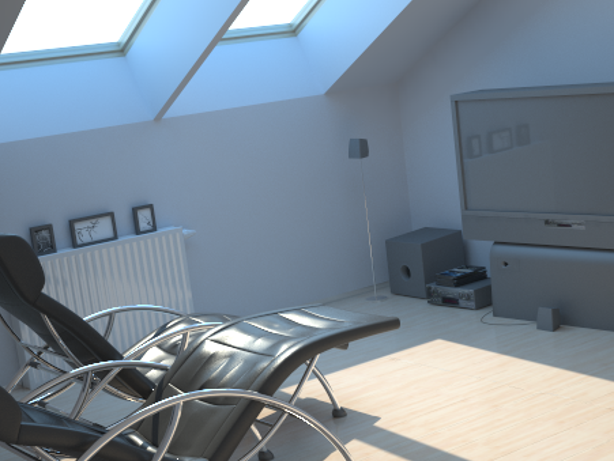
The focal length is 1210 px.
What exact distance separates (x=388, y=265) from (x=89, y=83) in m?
2.52

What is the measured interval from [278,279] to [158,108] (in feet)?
5.06

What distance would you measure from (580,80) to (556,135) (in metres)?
0.58

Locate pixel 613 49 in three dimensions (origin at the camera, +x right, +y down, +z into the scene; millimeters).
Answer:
(1869, -1102, 7379)

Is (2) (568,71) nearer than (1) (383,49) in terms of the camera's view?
Yes

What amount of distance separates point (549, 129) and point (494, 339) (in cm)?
131

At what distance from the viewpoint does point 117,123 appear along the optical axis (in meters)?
7.80

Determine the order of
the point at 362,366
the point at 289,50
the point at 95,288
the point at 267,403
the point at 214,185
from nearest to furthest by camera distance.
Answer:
the point at 267,403, the point at 362,366, the point at 95,288, the point at 214,185, the point at 289,50

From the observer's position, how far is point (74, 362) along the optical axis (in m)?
5.37

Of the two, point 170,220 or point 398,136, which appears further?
point 398,136

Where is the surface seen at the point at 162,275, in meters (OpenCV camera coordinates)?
(-0.94, 0.30, 7.90)

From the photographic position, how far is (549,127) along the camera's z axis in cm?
728

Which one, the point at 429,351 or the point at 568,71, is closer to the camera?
the point at 429,351

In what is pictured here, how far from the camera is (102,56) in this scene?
799 centimetres

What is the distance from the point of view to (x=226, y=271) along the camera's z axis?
27.3ft

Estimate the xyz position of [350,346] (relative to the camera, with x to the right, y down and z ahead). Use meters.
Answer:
(0.27, 0.73, 7.53)

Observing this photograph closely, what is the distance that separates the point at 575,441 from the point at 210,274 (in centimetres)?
349

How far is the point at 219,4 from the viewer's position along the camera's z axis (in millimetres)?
7021

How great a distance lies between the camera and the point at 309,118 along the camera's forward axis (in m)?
8.65

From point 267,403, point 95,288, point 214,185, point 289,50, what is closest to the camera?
point 267,403

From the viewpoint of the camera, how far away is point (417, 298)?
8630 millimetres

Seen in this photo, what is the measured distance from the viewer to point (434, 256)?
8.57 metres

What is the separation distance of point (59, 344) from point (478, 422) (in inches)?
79.7
